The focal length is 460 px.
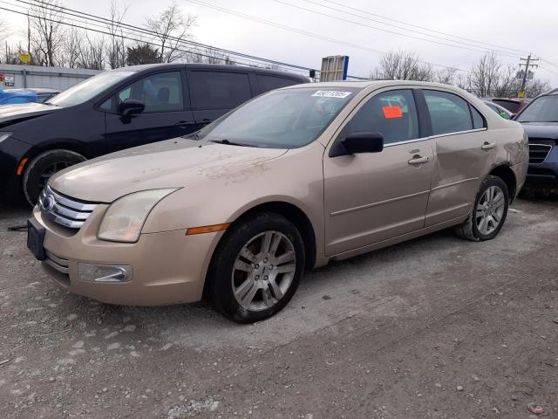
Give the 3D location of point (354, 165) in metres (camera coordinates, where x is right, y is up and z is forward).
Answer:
(0.55, 0.32, 3.38)

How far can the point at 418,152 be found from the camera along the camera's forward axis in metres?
3.82

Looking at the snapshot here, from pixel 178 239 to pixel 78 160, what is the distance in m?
3.24

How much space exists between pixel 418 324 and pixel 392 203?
1014 millimetres

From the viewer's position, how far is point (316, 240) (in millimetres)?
3256

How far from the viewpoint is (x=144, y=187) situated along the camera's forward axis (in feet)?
8.83

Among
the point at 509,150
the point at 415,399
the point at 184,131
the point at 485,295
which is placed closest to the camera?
the point at 415,399

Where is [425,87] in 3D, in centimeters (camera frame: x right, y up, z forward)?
(132, 110, 419)

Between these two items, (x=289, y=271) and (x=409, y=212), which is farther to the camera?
(x=409, y=212)

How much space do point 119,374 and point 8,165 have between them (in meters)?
3.36

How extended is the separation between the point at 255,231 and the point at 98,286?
37.7 inches

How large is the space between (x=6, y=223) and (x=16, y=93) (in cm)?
754

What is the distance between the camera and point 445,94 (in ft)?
14.4

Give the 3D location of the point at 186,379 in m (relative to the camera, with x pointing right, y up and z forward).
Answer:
(-0.49, -0.90, 2.45)

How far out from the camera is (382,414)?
7.27 ft

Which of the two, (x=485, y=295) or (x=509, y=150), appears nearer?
(x=485, y=295)

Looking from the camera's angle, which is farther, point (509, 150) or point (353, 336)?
point (509, 150)

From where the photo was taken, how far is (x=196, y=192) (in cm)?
269

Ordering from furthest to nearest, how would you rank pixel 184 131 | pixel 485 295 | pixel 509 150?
pixel 184 131 > pixel 509 150 > pixel 485 295

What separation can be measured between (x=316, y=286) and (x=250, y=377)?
4.18 ft

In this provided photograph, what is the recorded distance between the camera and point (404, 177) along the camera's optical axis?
12.1 ft

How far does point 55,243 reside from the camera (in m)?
2.72

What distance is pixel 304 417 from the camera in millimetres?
2180
